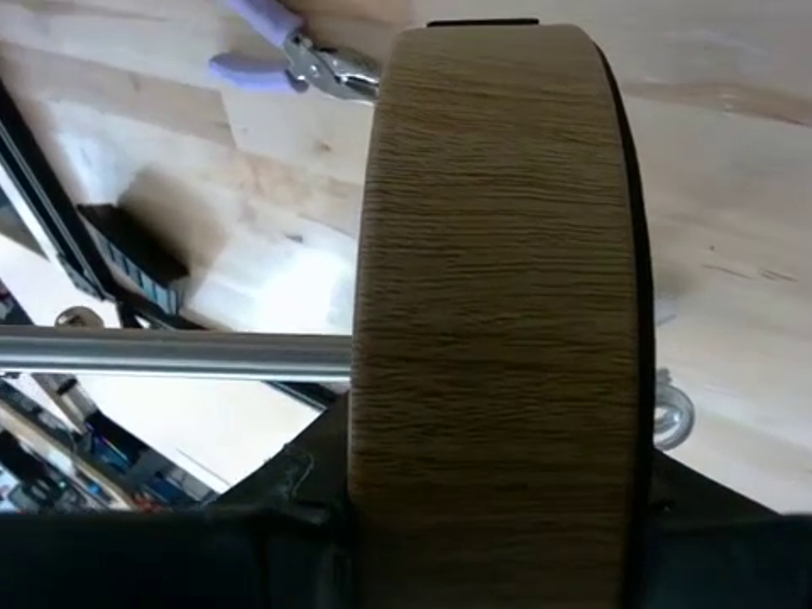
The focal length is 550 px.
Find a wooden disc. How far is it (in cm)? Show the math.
Location: (499, 290)
Opposite edges: (356, 316), (652, 316)
Apparent span = 652 - 356 = 296 px
Actual span ≈ 3.9 cm
Distance = focal length * actual span / apparent span = 550 * 3.9 / 296 = 7.2 cm
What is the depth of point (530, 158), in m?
0.078
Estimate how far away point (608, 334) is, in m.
0.070
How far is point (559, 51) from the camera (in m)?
0.088
